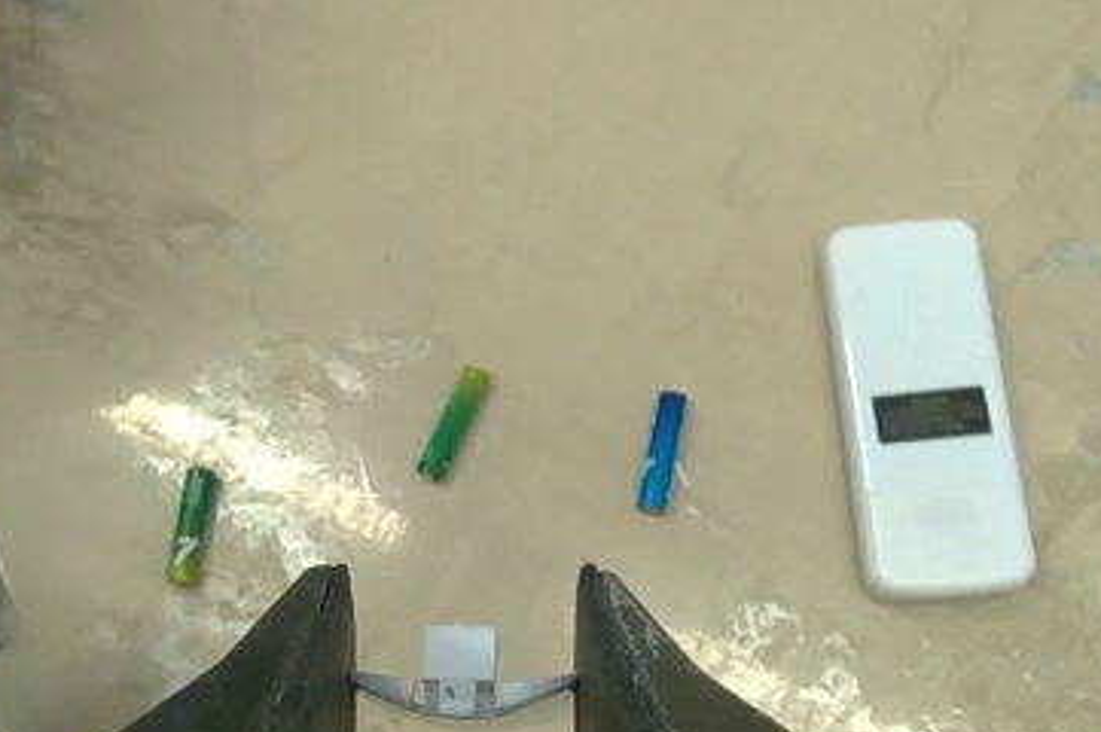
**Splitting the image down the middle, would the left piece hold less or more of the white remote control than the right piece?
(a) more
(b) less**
(b)

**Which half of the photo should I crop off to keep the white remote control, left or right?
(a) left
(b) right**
(a)

